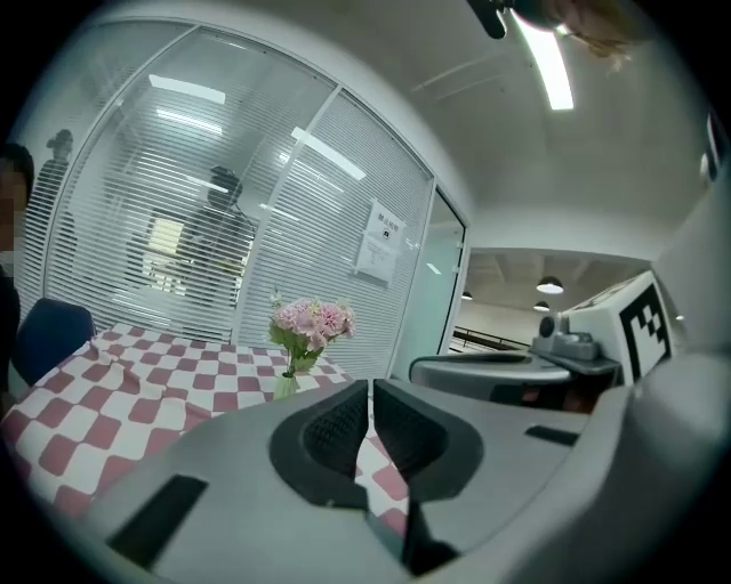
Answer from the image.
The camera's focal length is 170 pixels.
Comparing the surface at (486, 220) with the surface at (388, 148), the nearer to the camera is the surface at (388, 148).
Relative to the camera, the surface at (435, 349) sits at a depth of 1.9 meters.
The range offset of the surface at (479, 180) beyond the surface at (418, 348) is 0.4 meters.
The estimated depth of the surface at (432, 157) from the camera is 1.3 meters.
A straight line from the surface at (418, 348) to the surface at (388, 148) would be 1.8 meters long.
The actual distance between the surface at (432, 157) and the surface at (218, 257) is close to 1.9 meters.
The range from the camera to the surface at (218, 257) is 0.6 meters.
